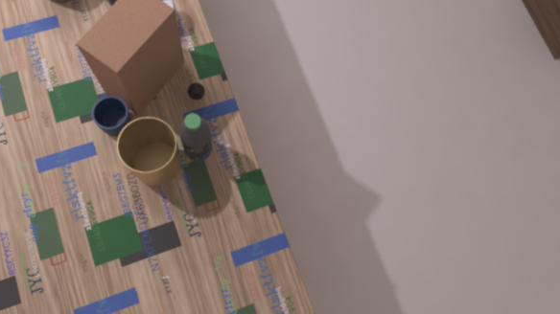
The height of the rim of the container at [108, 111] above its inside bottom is 6.0 cm.
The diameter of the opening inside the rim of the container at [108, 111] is 6.6 cm.
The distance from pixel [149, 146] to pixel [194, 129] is 20.3 cm.
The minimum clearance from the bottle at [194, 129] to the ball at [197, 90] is 7.7 cm.
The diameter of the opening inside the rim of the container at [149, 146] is 10.7 cm.
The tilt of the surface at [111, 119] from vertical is 90°.
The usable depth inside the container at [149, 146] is 14.5 cm.
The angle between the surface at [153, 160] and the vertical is 90°.
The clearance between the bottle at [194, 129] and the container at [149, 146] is 0.9 cm.
